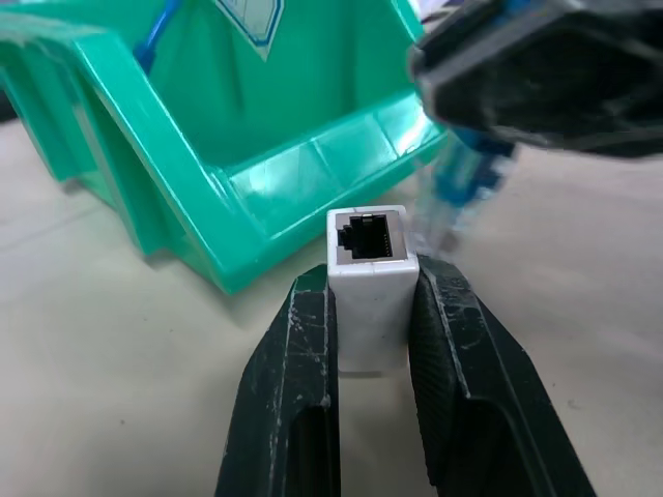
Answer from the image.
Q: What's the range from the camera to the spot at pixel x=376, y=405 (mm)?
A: 82 millimetres
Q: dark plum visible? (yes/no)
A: no
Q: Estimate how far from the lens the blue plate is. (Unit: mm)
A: blue plate not visible
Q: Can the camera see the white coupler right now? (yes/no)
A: yes
